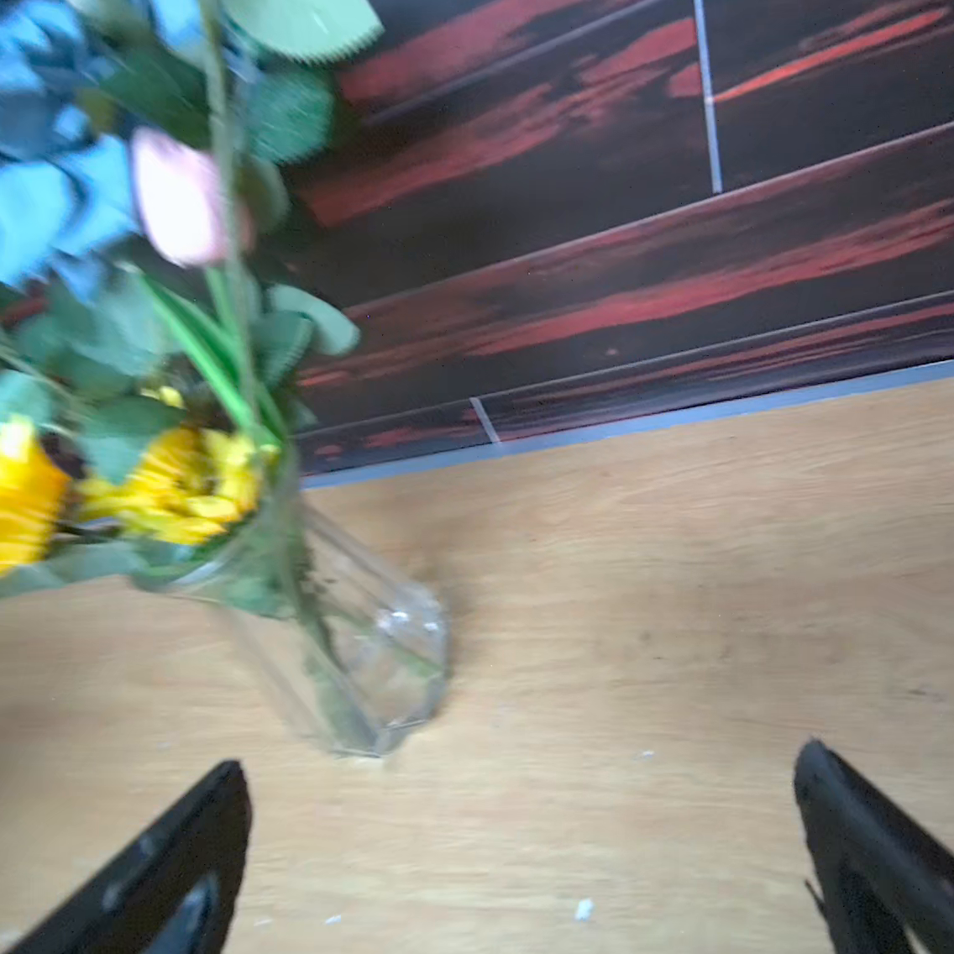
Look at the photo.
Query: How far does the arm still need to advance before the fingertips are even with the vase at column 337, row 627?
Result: The vase at column 337, row 627: 18.8 cm.
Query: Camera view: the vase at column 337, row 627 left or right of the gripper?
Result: Confirmed: left.
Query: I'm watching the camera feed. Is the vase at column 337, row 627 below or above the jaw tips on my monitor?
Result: In the photo, the vase at column 337, row 627 is above the jaw tips.
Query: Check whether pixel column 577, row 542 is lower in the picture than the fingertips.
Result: No.
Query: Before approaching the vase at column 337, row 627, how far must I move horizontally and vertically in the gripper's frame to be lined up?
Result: Shift 10.3 cm to the left and 13.5 cm down.
